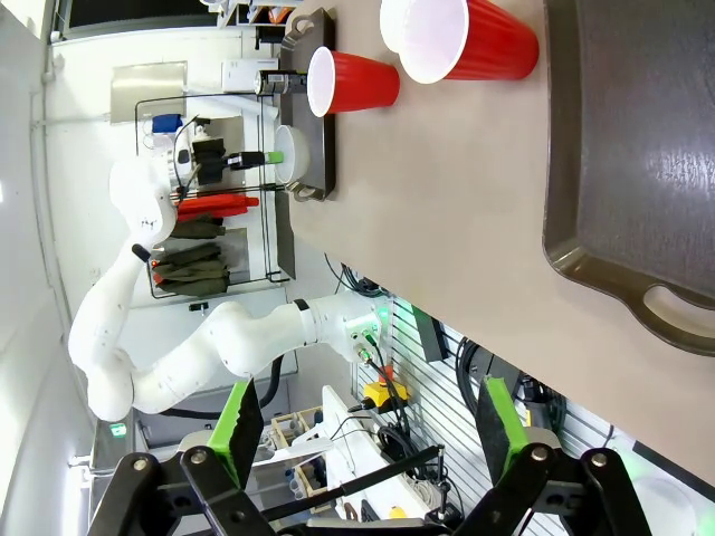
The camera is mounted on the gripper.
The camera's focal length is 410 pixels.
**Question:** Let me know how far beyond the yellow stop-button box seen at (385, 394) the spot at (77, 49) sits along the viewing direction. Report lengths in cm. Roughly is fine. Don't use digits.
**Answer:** One hundred ninety-six centimetres.

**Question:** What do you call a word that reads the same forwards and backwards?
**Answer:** A palindrome

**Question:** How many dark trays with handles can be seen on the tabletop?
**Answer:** Two trays

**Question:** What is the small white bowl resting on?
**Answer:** The white bowl is resting on a dark tray.

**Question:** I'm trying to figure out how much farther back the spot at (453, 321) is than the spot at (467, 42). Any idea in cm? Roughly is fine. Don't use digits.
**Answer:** Twenty-four centimetres.

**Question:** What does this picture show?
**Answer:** A sideways view from a robot's gripper shows a tan table with red cups and dark trays, with a white robot arm and hanging clothes in a lab behind it.

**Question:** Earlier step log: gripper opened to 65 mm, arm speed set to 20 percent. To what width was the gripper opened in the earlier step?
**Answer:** The gripper was opened to 65 mm.

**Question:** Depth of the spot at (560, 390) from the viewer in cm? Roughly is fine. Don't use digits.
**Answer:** Thirty-six centimetres.

